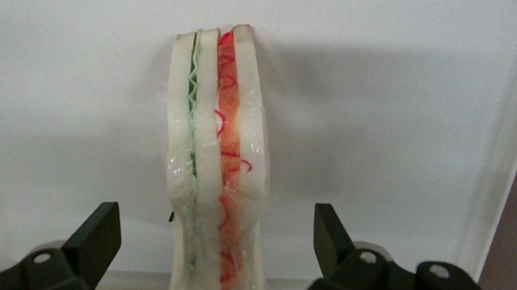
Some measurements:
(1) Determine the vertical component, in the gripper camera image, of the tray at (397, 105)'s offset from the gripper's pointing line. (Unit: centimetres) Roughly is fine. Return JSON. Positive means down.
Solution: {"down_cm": -4}
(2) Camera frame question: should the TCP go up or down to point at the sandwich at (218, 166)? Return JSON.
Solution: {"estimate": "up"}
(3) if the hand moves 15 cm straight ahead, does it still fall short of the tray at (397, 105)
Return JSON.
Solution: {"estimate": false}
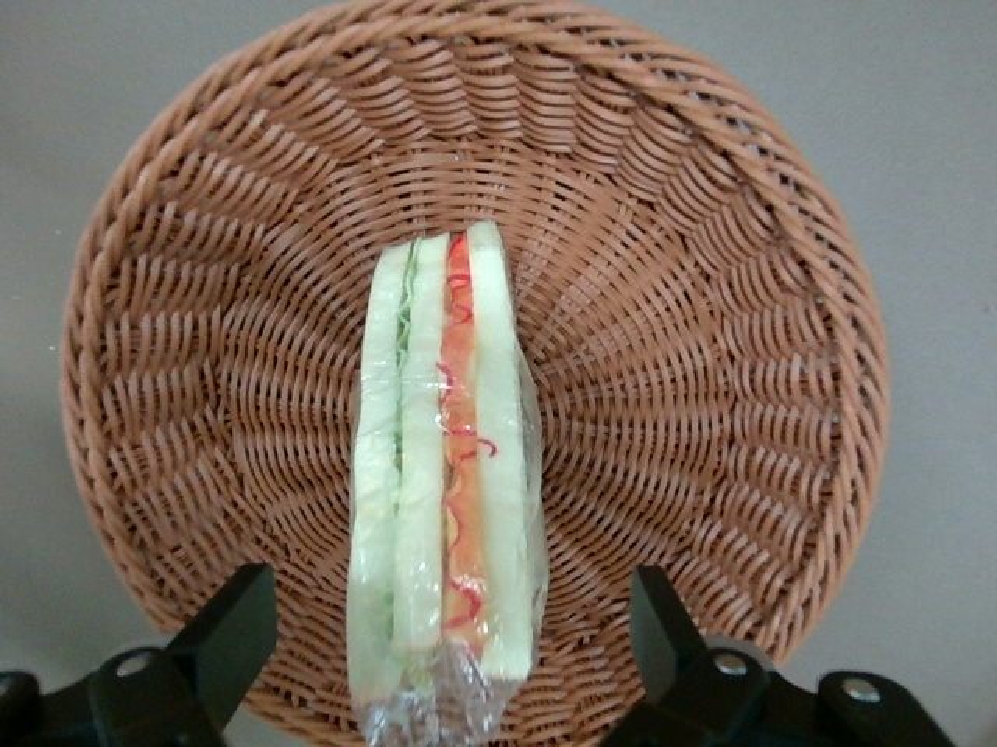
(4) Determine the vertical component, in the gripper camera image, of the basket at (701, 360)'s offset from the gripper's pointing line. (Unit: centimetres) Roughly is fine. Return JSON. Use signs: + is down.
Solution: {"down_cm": -5}
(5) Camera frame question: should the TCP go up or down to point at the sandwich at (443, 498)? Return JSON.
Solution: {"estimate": "up"}
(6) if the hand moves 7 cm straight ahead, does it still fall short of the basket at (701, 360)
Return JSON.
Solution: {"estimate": true}
